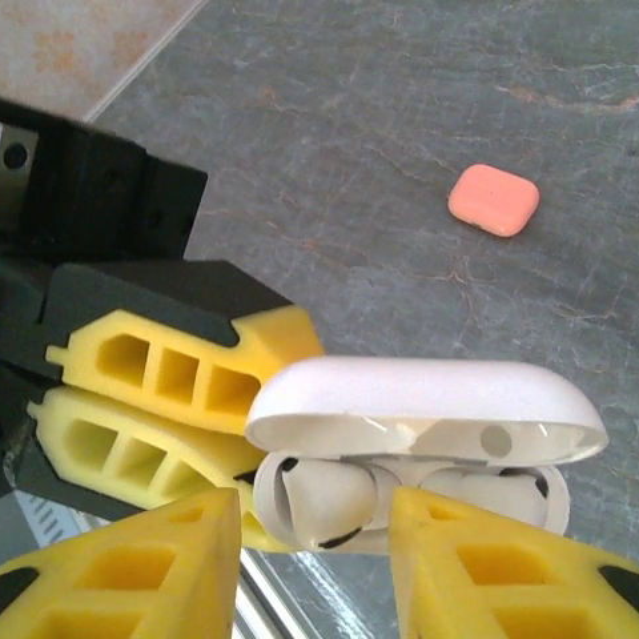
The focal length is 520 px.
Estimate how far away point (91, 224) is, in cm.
13.3
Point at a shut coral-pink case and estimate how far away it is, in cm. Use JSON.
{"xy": [494, 200], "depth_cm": 37.3}
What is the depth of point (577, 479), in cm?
31.6
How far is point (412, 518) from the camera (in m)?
0.08
